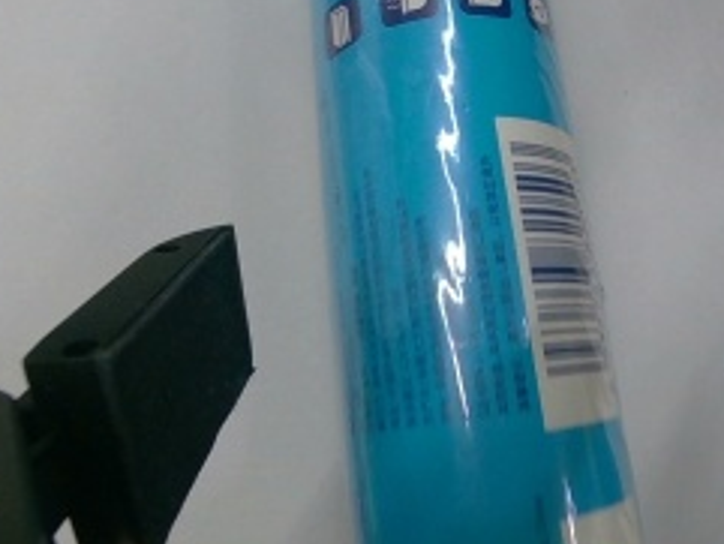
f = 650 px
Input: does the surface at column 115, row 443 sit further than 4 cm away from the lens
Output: yes
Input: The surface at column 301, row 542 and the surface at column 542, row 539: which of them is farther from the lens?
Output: the surface at column 301, row 542
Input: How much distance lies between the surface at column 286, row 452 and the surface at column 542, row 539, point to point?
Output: 8.1 cm
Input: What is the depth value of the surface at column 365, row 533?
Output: 12.1 cm
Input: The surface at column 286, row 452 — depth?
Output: 17.0 cm
